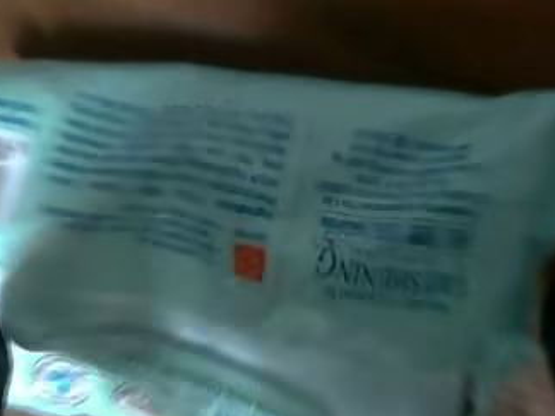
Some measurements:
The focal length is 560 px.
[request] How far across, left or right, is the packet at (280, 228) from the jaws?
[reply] Right by 0.004 m
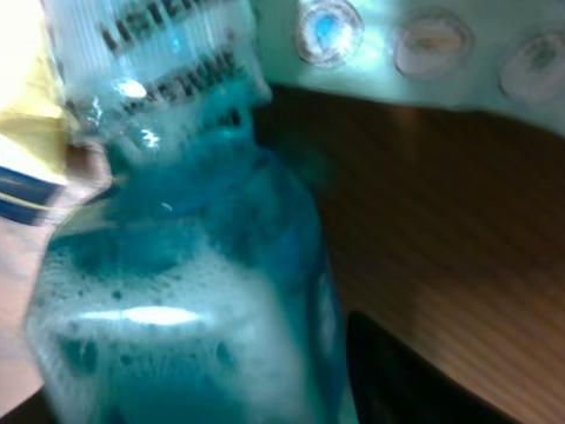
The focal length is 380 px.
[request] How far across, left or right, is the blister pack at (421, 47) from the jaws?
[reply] Right by 0.034 m
